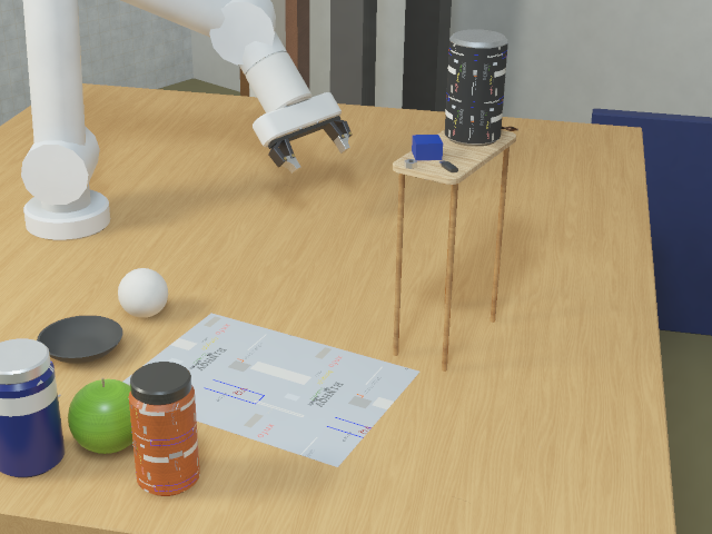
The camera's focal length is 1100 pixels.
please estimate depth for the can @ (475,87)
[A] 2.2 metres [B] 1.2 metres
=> B
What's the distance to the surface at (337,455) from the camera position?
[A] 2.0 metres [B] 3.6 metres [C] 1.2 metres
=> C
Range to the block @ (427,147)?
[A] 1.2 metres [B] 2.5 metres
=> A
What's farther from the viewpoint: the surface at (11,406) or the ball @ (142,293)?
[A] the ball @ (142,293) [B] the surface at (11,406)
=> A
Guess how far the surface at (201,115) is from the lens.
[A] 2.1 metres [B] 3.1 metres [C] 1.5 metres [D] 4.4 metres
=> A
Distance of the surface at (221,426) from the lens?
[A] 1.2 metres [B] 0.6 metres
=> A
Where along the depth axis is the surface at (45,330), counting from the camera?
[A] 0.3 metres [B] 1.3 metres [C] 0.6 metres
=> B
